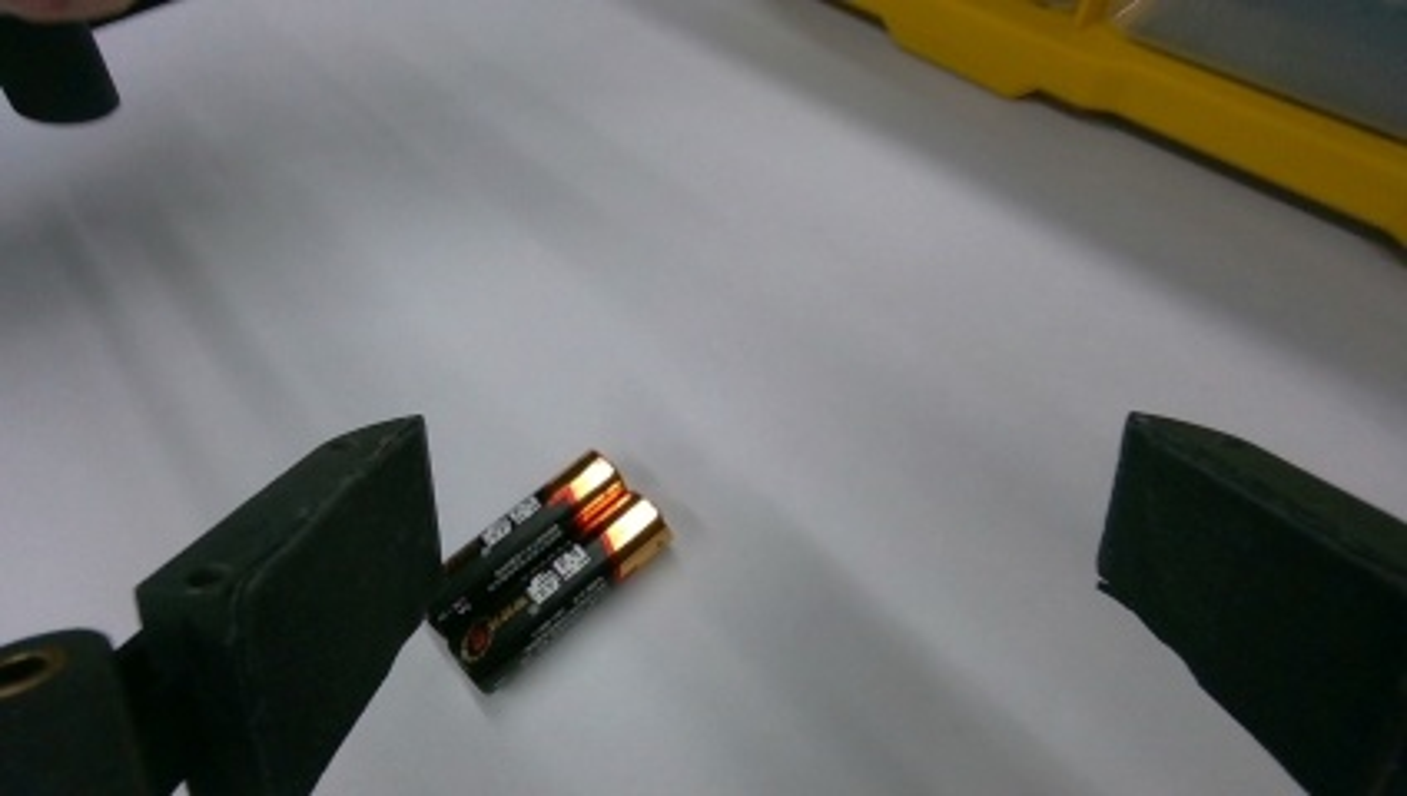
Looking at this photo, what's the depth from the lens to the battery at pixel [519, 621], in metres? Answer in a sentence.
The battery at pixel [519, 621] appears at a camera distance of 0.147 metres.
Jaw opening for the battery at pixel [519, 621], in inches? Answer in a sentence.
The width across the battery at pixel [519, 621] works out to 0.5 inches.
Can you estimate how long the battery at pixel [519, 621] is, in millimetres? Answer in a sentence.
The real-world length of the battery at pixel [519, 621] comes to approximately 50 millimetres.
